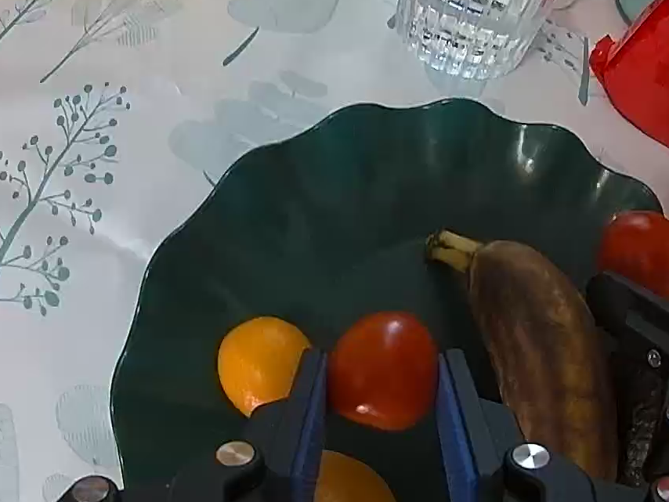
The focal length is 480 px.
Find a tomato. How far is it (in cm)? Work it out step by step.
Pixel: (384, 364)
Edge pixels: (382, 312), (382, 429)
Apparent span = 429 - 312 = 117 px
True span ≈ 2.9 cm
Depth = focal length · true span / apparent span = 480 · 2.9 / 117 = 11.9 cm
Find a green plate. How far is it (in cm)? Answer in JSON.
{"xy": [314, 230], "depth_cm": 17.7}
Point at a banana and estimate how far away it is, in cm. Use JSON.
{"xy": [540, 340], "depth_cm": 13.0}
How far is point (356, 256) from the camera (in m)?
0.18
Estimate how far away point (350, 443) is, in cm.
15.2
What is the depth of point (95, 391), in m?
0.15
